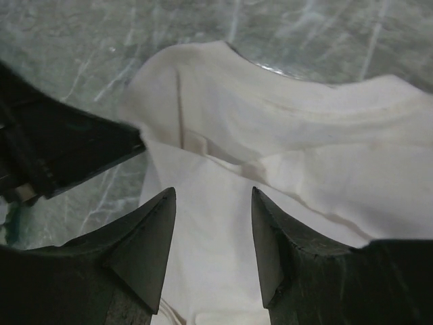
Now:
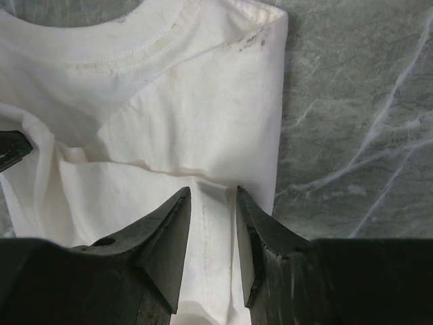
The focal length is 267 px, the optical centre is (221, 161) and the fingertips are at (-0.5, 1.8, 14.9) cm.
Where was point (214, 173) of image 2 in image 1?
[368, 228]
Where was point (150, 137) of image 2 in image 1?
[317, 182]
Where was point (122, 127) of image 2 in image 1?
[294, 164]
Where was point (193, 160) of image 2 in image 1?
[350, 212]
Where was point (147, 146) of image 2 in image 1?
[309, 187]
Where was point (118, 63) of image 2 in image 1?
[312, 115]
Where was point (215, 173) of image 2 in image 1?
[368, 229]
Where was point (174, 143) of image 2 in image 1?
[339, 195]
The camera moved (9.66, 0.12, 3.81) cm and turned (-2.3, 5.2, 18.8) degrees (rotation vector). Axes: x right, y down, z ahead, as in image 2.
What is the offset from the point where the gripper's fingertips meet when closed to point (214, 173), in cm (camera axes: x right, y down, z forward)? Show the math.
In image 1: (368, 228)
Lens distortion: small
With the camera's turn undone = (368, 228) rotated by (2.3, -5.2, -18.8) degrees = (349, 170)
Shift in x = 349 − 214 = 135 px
Pixels from centre = 349 − 221 = 128 px
Depth = (focal length × move right − pixels from centre × move ahead) / shift = (267 × 9.66 − 128 × 3.81) / 135 = (2579.22 − 487.68) / 135 = 2091.54 / 135 = 15.5 cm
Right of the camera = (x − centre x) × depth / focal length = (214 − 221) × 15.5 / 267 = -0.4 cm
Down from the camera = (y − centre y) × depth / focal length = (173 − 161) × 15.5 / 267 = 0.7 cm
Offset = (right, down, depth) − fingertips = (-0.4, 0.7, 15.5) − (-0.5, 1.8, 14.9) = (0.1, -1.1, 0.6) cm
Between the fingers? maybe
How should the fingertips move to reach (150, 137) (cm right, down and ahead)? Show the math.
In image 1: (317, 182)
Lens distortion: small
With the camera's turn undone = (317, 182) rotated by (2.3, -5.2, -18.8) degrees = (291, 144)
Shift in x = 291 − 150 = 141 px
Pixels from centre = 291 − 221 = 70 px
Depth = (focal length × move right − pixels from centre × move ahead) / shift = (267 × 9.66 − 70 × 3.81) / 141 = (2579.22 − 266.7) / 141 = 2312.52 / 141 = 16.4 cm
Right of the camera = (x − centre x) × depth / focal length = (150 − 221) × 16.4 / 267 = -4.4 cm
Down from the camera = (y − centre y) × depth / focal length = (137 − 161) × 16.4 / 267 = -1.5 cm
Offset = (right, down, depth) − fingertips = (-4.4, -1.5, 16.4) − (-0.5, 1.8, 14.9) = (-3.9, -3.3, 1.5) cm
Between the fingers? no
